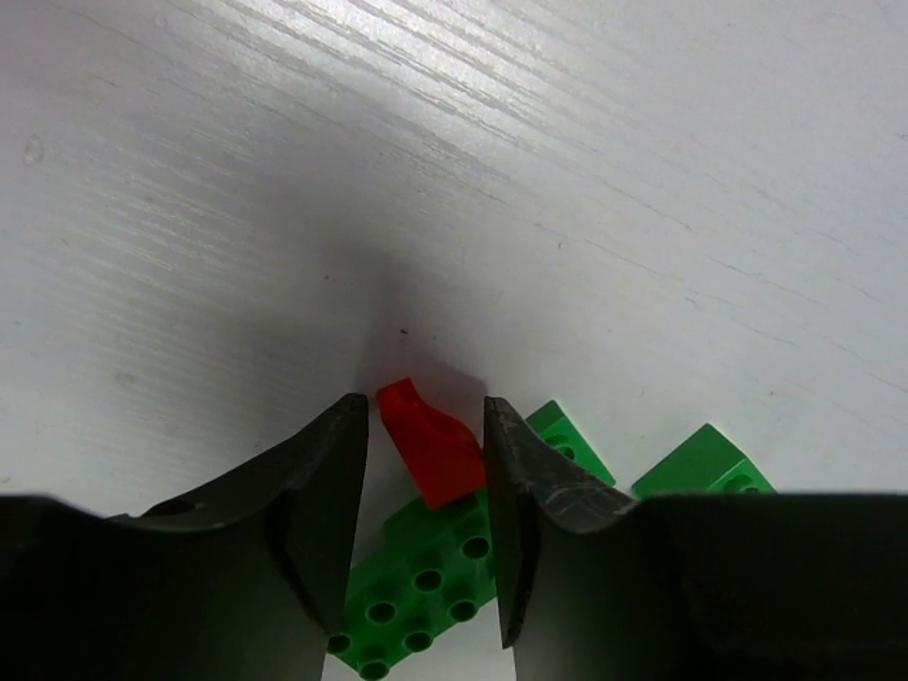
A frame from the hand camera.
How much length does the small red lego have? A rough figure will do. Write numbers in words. Three centimetres.
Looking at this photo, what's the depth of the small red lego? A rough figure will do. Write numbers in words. Fifteen centimetres.
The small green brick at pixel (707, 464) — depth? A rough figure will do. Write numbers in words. Sixteen centimetres.
